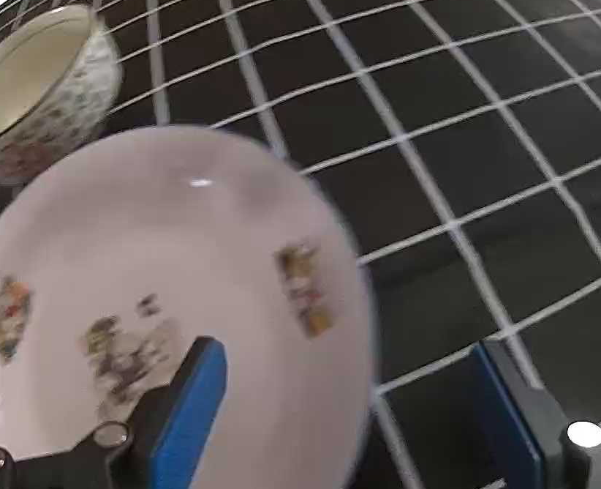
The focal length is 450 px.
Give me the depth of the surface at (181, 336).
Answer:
16.1 cm.
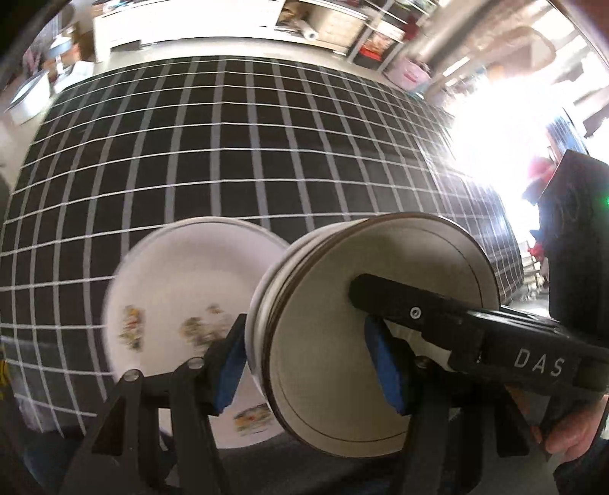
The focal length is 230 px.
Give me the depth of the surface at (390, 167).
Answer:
33.6 cm.
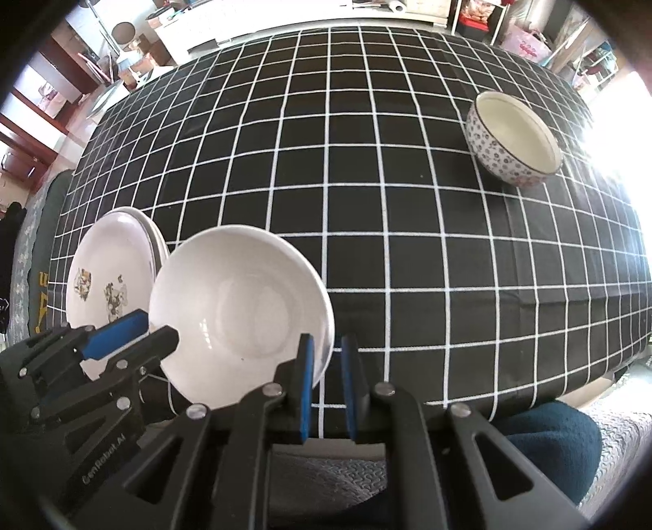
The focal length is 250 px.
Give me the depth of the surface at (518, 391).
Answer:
16.2 cm.
